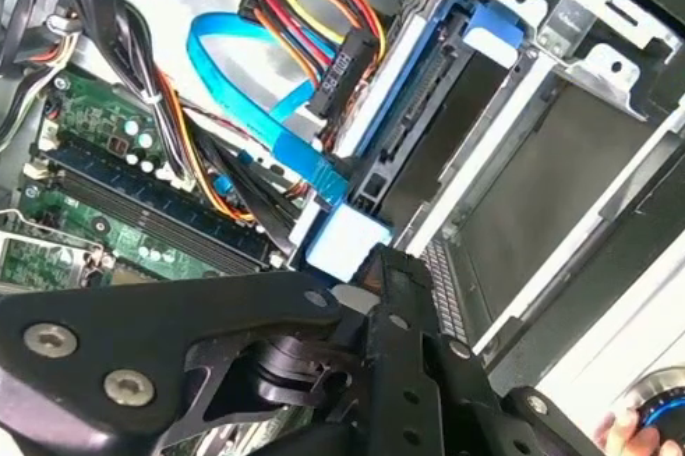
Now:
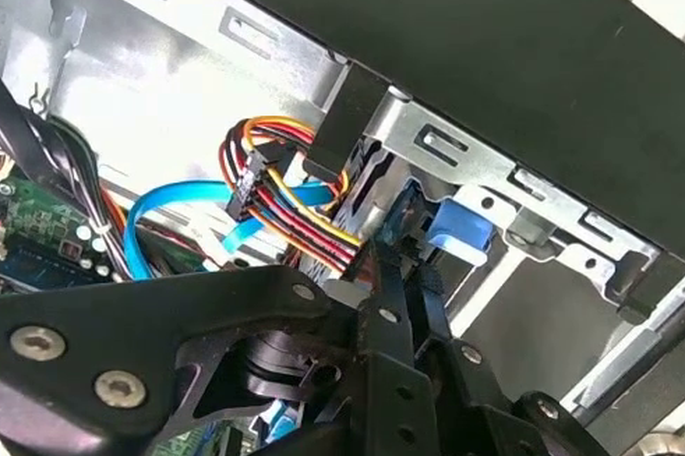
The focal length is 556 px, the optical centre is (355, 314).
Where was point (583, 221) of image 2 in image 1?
[611, 2]
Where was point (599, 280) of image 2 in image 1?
[623, 87]
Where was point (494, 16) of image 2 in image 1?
out of view
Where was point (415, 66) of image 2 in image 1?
out of view
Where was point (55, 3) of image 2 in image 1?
out of view
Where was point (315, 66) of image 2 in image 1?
out of view
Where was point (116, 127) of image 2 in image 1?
[166, 29]
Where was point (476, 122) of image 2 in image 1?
out of view
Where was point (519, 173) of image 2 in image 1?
out of view
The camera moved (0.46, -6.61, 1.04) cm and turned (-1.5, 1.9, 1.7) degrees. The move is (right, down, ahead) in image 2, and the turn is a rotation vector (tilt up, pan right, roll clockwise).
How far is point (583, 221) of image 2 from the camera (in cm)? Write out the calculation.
Match in image 1: (611, 2)
Lens distortion: small
Corrected for the turn = (611, 2) rotated by (1.5, -1.9, -1.7) degrees = (583, -20)
Parallax in y = -20 - 221 = -241 px
Pixels from centre = -20 - 314 = -334 px
Depth = (focal length * move down - pixels from centre * move ahead) / parallax = (556 * (-6.61) - (-334) * 1.04) / (-241) = (-3675.16 - (-347.36)) / (-241) = -3327.8 / (-241) = 13.8 cm
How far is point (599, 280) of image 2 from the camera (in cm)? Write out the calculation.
Match in image 1: (623, 87)
Lens distortion: small
Corrected for the turn = (623, 87) rotated by (1.5, -1.9, -1.7) degrees = (596, 66)
Parallax in y = 66 - 280 = -214 px
Pixels from centre = 66 - 314 = -248 px
Depth = (focal length * move down - pixels from centre * move ahead) / parallax = (556 * (-6.61) - (-248) * 1.04) / (-214) = (-3675.16 - (-257.92)) / (-214) = -3417.24 / (-214) = 16.0 cm
